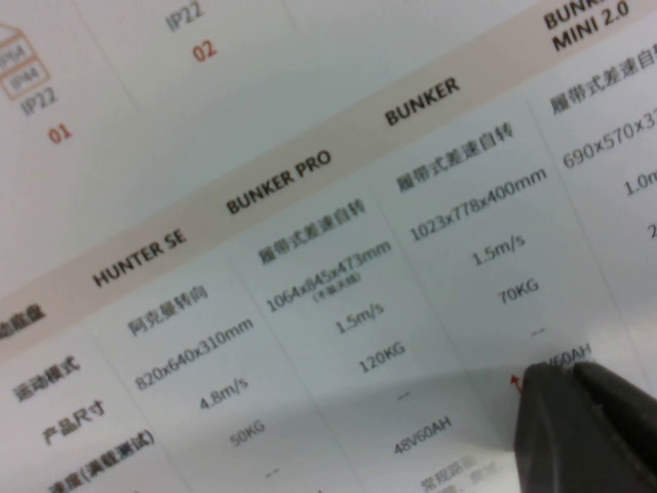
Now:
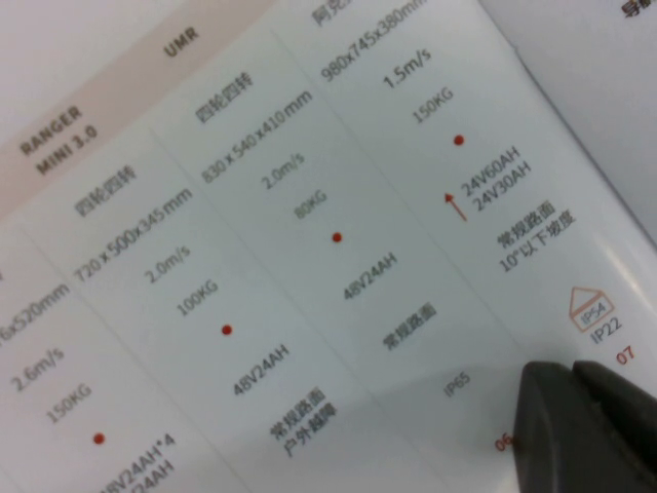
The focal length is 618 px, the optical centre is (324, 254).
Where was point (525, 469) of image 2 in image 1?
on the gripper
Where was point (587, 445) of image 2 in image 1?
on the gripper
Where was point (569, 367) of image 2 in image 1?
on the gripper
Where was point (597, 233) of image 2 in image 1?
out of view
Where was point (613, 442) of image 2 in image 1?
on the gripper
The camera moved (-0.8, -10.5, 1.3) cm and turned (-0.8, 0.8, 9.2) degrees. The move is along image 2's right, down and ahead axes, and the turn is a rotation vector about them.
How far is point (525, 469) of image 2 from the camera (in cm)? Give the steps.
In image 1: it moves with the camera, so can't triangulate
Depth ≈ 10.8 cm
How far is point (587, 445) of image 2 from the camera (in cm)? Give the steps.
In image 1: it moves with the camera, so can't triangulate
Depth ≈ 8.3 cm
